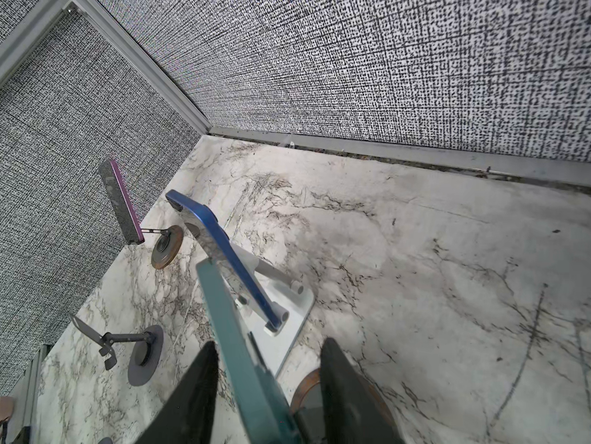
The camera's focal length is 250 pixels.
What is the distance between the surface at x=187, y=290 and the surface at x=365, y=209, measured point to point? -> Just about 12.0 inches.
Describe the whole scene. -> A pale marble-patterned surface is enclosed by speckled black-and-white panels with grey metal edging. Several small stands sit on it, along with thin phone-like objects, including a blue-edged one on a white stand and a teal one by the gripper. The dark fingers of the gripper reach in from the bottom of the view.
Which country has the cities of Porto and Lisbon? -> Porto and Lisbon are both in Portugal.
How far is the teal phone @ x=233, y=337 located from the surface at x=377, y=134? -> The distance is about 13.6 inches.
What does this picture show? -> It shows a gripper's dark fingers over a marble-patterned surface with several phone-like slabs and stands on it.
Need depth of the teal phone @ x=233, y=337 from the camera. -> 2.9 inches or so.
